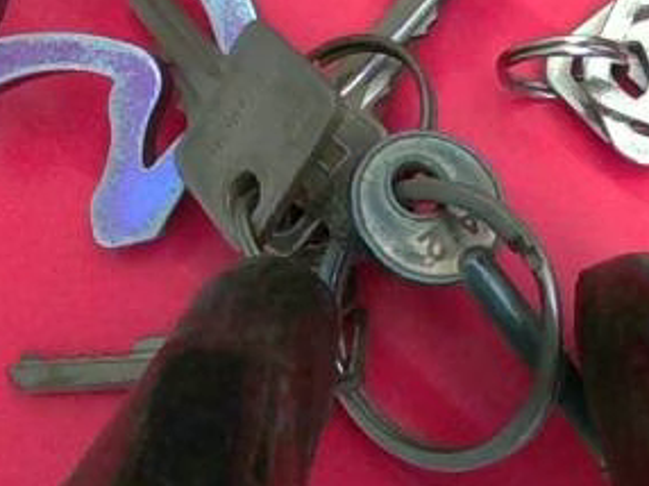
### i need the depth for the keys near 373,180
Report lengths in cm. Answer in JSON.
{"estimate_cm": 11.0}

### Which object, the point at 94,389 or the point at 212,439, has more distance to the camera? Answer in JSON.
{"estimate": "point at 94,389"}

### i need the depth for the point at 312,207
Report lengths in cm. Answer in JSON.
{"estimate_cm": 11.1}

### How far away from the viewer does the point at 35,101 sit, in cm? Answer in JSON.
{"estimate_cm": 14.0}

